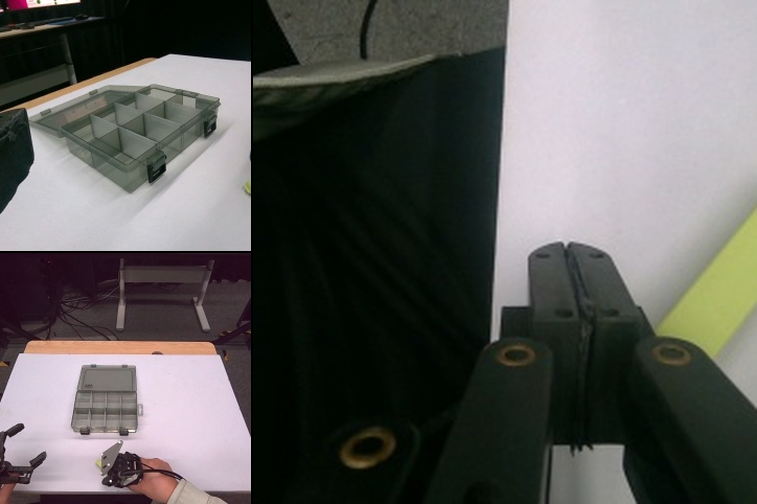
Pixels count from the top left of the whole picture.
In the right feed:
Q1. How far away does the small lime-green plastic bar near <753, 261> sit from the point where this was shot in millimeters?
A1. 104 mm.

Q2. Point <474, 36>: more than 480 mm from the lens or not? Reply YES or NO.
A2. YES.

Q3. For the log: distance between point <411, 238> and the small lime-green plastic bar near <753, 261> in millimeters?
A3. 165 mm.

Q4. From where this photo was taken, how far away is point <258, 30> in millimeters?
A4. 342 mm.

